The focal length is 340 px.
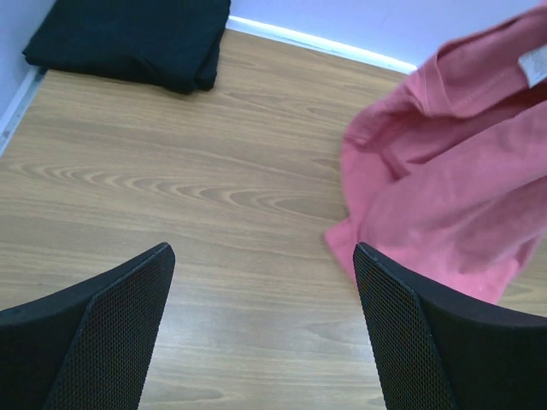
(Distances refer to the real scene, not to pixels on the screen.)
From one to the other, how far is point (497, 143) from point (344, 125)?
24.0 cm

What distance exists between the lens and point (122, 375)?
10.1 centimetres

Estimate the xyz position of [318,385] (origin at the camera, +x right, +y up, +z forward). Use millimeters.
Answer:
(43, -177, 334)

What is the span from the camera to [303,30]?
1.890 ft

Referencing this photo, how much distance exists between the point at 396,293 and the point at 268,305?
275 millimetres

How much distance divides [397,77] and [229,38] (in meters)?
0.298

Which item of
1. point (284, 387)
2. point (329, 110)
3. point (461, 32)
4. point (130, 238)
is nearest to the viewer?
point (284, 387)

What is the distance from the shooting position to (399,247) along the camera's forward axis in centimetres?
38.1

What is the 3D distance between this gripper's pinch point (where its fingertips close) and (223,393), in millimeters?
228

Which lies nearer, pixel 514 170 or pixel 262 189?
pixel 514 170

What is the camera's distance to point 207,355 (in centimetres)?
32.3

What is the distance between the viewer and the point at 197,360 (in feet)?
1.048

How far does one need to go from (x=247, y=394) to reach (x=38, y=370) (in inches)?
11.37

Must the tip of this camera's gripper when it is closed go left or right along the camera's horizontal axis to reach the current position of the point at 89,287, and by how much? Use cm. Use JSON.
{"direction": "left", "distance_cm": 4.7}

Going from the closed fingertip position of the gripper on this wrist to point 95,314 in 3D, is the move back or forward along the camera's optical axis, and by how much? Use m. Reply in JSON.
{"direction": "back", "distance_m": 0.063}

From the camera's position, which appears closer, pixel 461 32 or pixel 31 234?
pixel 31 234

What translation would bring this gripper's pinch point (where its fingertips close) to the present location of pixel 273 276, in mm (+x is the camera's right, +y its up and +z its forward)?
(4, -56, 225)

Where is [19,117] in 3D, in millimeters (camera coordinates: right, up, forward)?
(-316, 113, 408)

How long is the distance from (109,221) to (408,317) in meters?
0.346

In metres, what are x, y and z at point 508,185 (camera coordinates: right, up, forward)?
(0.201, 0.020, 0.286)

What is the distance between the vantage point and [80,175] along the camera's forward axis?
0.376 m

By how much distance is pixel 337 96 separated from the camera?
0.531 m

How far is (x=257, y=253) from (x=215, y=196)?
86 millimetres

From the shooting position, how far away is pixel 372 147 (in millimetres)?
458

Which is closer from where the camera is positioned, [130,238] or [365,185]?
[130,238]

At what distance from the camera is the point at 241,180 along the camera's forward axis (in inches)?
16.55

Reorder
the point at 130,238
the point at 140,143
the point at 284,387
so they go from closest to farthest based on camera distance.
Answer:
the point at 284,387
the point at 130,238
the point at 140,143
